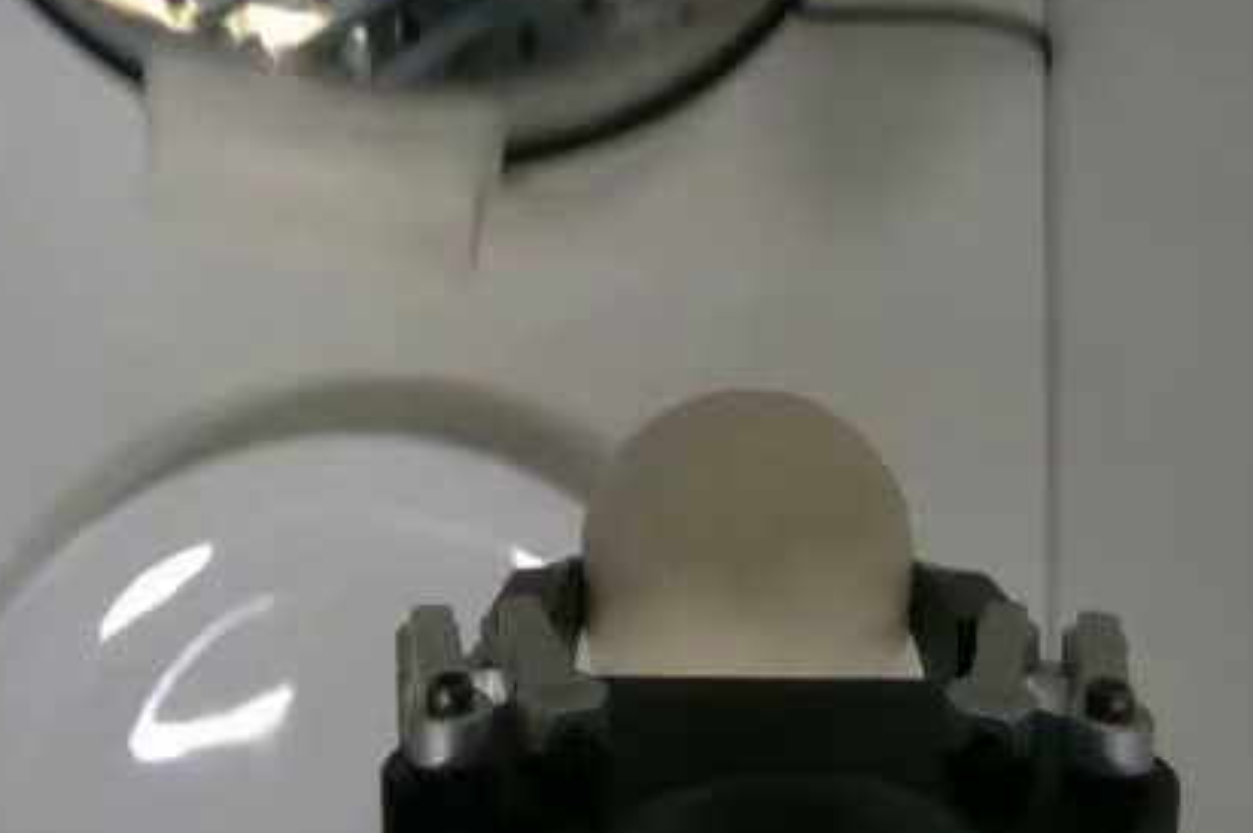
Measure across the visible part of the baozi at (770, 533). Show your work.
True size ≈ 7.3 cm
Endpoints: (585, 533), (910, 533)
Size in the image = 910 − 585 = 325 px
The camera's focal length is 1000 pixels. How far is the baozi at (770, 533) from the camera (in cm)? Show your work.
Distance = focal length × true size ÷ size in the image = 1000 × 7.3 ÷ 325 = 22.5 cm
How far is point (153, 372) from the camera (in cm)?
41.3
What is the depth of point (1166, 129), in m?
0.52
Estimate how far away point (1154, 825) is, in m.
0.14
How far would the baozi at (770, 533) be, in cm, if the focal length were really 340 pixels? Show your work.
Distance = focal length × true size ÷ size in the image = 340 × 7.3 ÷ 325 = 7.6 cm
